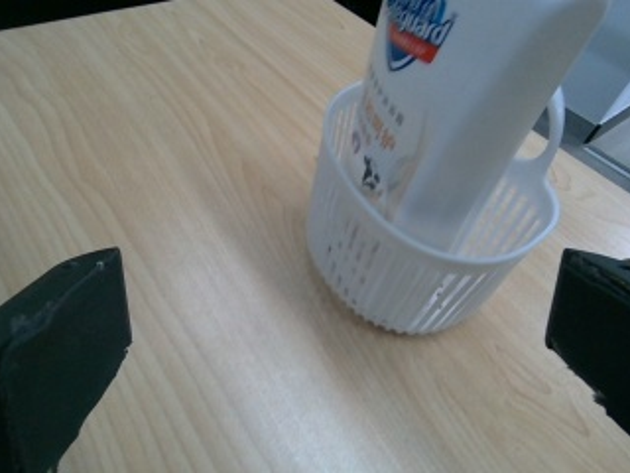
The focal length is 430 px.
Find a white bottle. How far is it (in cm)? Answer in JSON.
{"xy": [471, 60], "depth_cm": 13.9}
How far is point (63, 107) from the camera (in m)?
0.370
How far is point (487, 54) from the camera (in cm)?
13.4
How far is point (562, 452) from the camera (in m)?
0.222
